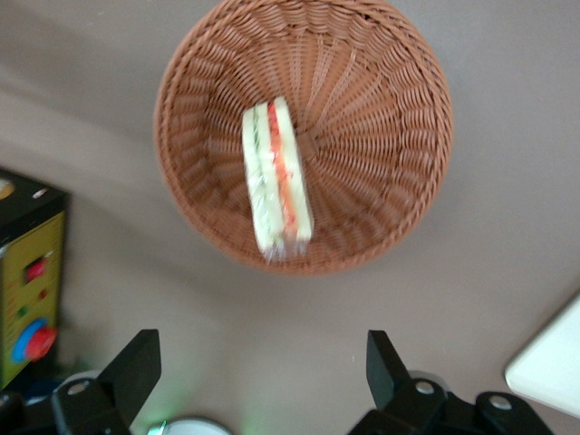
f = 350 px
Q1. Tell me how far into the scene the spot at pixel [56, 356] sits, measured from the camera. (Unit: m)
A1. 0.583 m.

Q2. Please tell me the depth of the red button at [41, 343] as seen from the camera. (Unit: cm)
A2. 47.0 cm.

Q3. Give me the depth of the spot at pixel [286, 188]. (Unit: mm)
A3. 319 mm.

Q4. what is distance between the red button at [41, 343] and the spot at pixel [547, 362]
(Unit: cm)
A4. 70.8 cm.

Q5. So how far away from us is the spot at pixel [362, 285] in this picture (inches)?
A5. 18.8 in.

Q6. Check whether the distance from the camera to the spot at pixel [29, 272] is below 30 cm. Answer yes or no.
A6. No.

